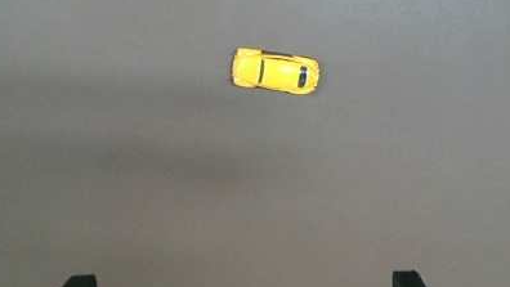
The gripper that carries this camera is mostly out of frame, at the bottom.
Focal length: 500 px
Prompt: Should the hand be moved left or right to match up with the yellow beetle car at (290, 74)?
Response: right

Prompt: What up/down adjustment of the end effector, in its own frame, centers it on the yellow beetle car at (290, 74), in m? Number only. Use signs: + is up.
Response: 0.039

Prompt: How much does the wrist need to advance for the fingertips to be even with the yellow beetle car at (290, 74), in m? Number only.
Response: 0.429

